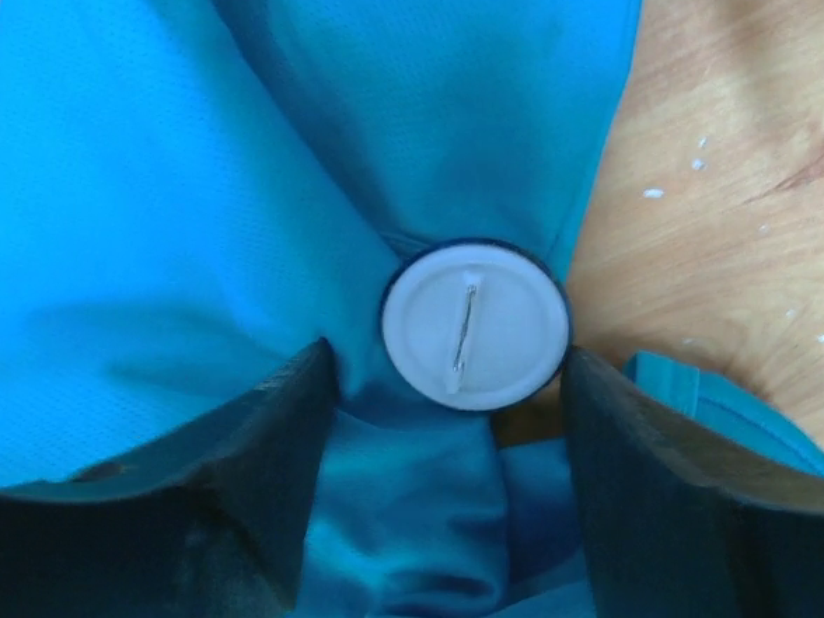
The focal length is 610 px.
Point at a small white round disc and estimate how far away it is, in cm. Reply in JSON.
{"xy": [474, 310], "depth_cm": 13.0}
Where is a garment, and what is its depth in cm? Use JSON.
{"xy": [271, 114], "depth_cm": 12.3}
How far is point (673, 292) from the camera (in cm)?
14.0
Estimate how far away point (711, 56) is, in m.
0.120
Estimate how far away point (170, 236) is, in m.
0.135
